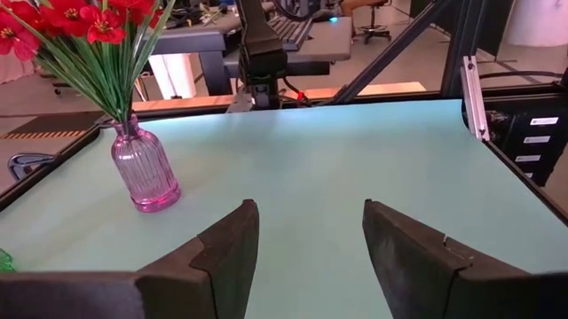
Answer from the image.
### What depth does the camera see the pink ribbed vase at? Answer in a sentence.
The camera is 37.2 cm from the pink ribbed vase.

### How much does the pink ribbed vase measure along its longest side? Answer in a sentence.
I make the pink ribbed vase about 11.1 cm.

